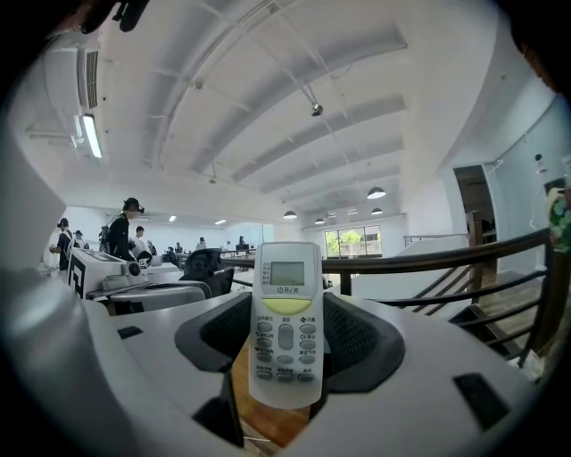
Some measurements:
> How far is the spot at pixel (x=256, y=120) from where the picture was taken? Roughly is fine.
2.2 m
> Is the distance from the camera to the spot at pixel (x=196, y=197) greater than the distance to the remote control seen at (x=286, y=322)?
yes
> Estimate the camera's range to the spot at pixel (x=370, y=247). Roughly is fine.
5.5 m
> What's the camera's distance to the spot at pixel (x=207, y=114)? Roughly is fine.
2.0 m
> If I'm looking through this camera, how far away is the spot at pixel (x=334, y=122)? Roughly is fine.
2.6 m
